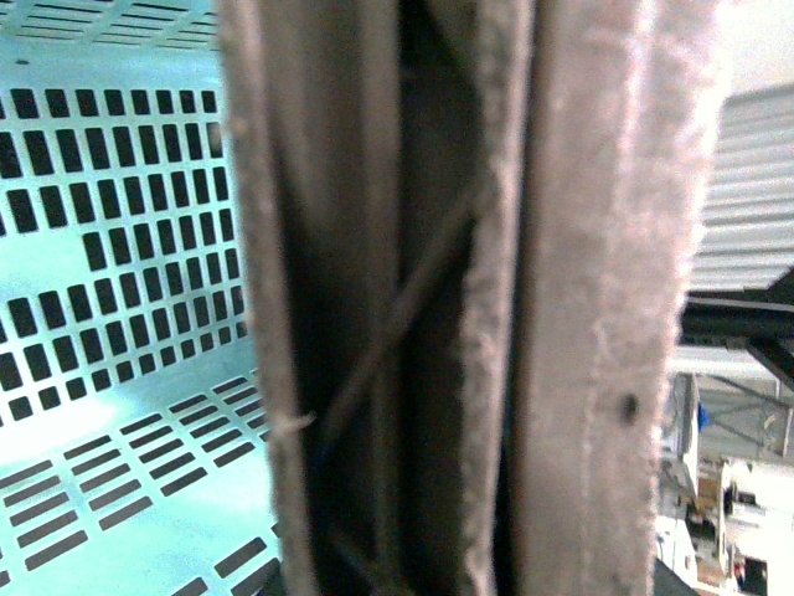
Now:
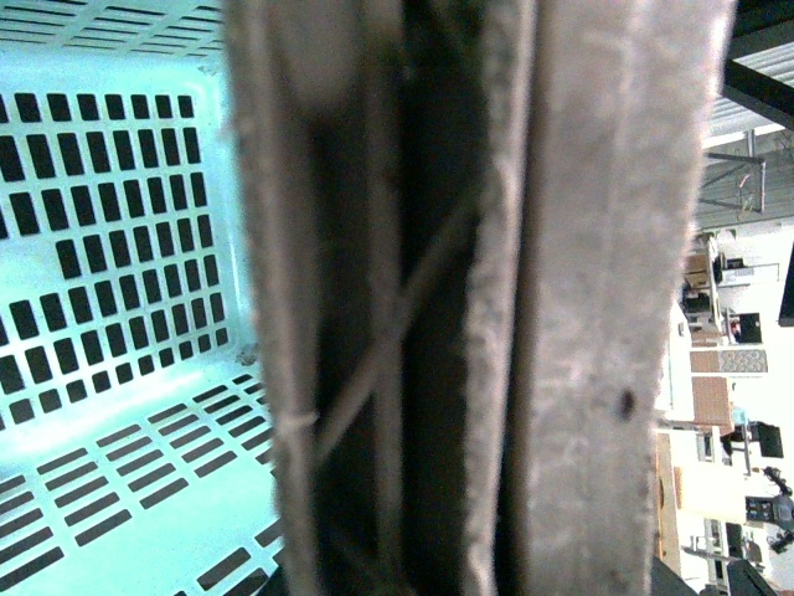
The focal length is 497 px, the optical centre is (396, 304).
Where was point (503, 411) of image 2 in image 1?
moved
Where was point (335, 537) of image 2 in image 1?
on the gripper
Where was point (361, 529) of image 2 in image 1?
on the gripper
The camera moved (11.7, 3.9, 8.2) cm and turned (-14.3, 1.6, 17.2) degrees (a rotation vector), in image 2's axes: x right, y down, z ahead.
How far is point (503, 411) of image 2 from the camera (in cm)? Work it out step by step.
Match in image 1: it moved, so can't triangulate
Depth by eye ≈ 5.1 cm
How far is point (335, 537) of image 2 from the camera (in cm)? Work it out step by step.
Match in image 1: it moves with the camera, so can't triangulate
Depth by eye ≈ 6.2 cm
